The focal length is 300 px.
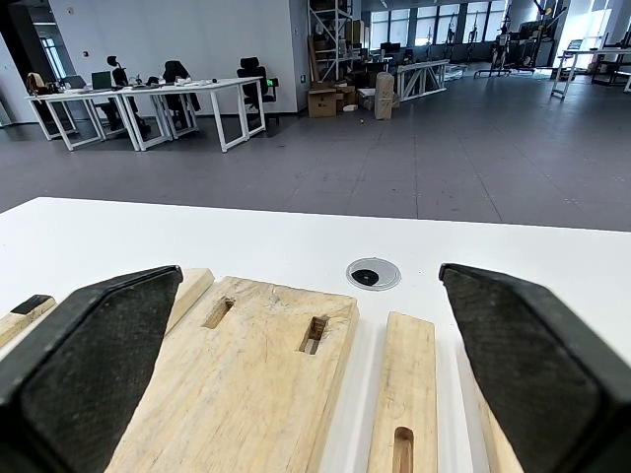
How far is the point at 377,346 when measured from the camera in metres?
0.25

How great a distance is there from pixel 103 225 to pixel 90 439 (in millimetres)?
517

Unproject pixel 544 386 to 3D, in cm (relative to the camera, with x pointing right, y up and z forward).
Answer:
(4.3, -2.5, 5.6)

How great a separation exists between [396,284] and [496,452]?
0.17m

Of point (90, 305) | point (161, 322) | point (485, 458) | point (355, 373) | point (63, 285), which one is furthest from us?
point (63, 285)

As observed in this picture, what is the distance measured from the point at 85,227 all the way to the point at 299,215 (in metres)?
0.34

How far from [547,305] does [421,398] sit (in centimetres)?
15.0

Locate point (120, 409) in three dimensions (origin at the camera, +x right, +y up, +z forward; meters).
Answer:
(-0.043, -0.035, 0.067)

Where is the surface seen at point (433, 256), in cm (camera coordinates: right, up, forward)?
(13.8, -0.2, 34.3)

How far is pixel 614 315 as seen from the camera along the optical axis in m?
0.25

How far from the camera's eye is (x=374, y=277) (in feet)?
1.05

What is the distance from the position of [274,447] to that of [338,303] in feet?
0.39

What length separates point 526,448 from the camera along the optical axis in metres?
0.06

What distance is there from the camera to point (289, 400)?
18.7 centimetres

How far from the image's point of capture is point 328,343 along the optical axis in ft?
0.72

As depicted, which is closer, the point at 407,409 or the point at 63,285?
the point at 407,409

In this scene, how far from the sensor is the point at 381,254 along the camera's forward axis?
1.162ft

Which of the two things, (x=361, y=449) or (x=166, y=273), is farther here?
(x=361, y=449)

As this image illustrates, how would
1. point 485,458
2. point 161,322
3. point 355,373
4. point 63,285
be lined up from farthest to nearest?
1. point 63,285
2. point 355,373
3. point 485,458
4. point 161,322

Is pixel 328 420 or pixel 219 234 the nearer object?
pixel 328 420

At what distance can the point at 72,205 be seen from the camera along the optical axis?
21.91 inches

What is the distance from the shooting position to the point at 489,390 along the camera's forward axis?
0.239 ft

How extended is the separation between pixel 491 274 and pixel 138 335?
0.297ft
